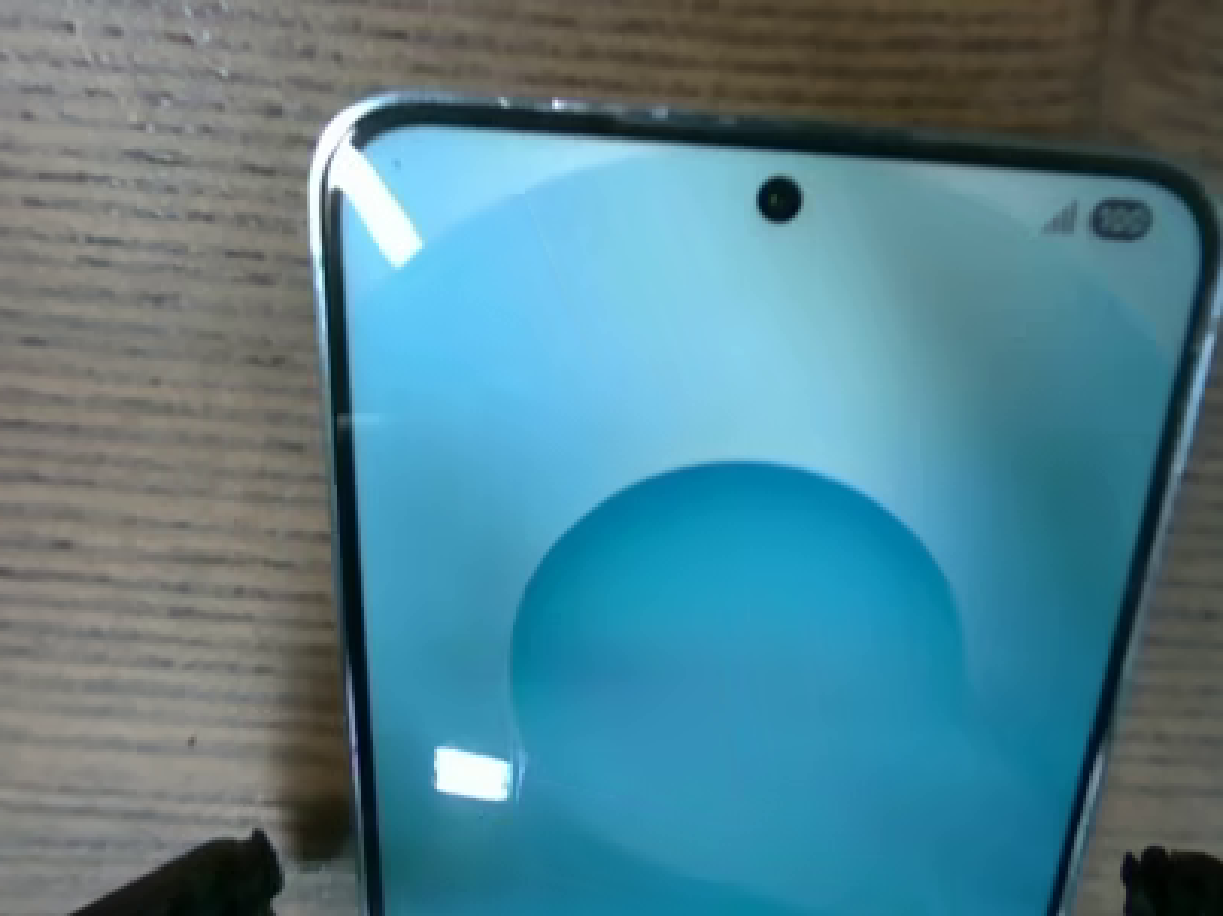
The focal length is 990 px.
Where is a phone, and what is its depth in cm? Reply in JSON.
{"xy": [769, 368], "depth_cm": 7.9}
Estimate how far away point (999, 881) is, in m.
0.100
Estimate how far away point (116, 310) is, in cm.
8.2
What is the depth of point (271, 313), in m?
0.083
